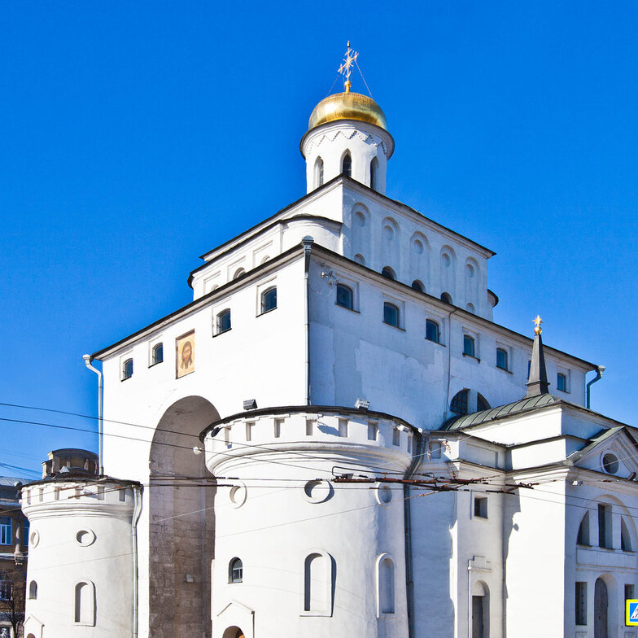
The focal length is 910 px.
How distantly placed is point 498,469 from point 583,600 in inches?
179

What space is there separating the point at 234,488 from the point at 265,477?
4.01ft

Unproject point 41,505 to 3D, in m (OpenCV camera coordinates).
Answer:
(-9.38, 6.33, 30.98)

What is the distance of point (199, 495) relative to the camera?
108 ft

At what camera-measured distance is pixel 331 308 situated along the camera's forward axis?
27052mm

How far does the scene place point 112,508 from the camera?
31.0m

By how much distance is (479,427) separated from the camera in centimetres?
2948

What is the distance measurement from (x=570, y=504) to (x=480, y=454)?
3063 millimetres

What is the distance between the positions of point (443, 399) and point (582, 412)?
4.57 metres

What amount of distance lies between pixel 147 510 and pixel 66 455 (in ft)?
60.9

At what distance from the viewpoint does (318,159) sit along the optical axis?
116 ft

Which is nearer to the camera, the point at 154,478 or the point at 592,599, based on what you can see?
the point at 592,599

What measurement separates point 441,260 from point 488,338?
350cm

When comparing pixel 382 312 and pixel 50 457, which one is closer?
pixel 382 312

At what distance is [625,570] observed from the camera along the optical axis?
28.2m

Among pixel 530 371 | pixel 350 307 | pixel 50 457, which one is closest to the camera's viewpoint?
pixel 350 307

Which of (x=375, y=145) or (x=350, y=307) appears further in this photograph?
(x=375, y=145)

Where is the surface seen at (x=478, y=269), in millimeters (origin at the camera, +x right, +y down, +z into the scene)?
(6278, -1943, 35627)

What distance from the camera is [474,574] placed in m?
26.3

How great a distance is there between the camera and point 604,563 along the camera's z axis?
89.9ft

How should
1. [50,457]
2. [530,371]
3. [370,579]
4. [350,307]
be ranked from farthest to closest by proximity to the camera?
[50,457]
[530,371]
[350,307]
[370,579]

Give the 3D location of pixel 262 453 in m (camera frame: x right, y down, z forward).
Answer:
(-1.50, 3.58, 24.16)

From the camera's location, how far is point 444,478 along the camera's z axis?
26.8 metres
